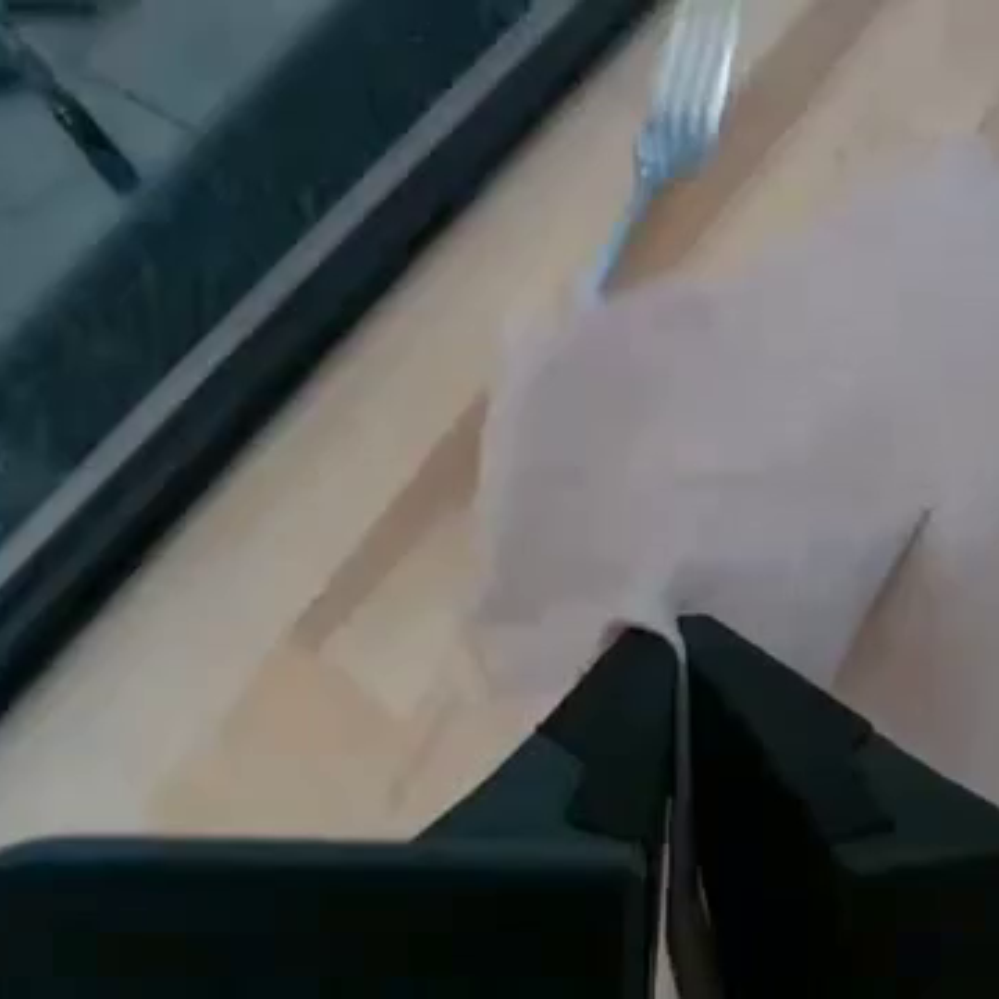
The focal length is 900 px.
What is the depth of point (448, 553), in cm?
26.1
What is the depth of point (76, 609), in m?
0.26
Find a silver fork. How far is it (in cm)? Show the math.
Pixel: (681, 129)
Edges: (640, 139), (706, 159)
Size in pixels = sqrt((706 - 640)^2 + (159 - 139)^2) = 69 px
Real size ≈ 2.6 cm
Distance = focal length * real size / size in pixels = 900 * 2.6 / 69 = 33.9 cm
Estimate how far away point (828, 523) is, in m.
0.25
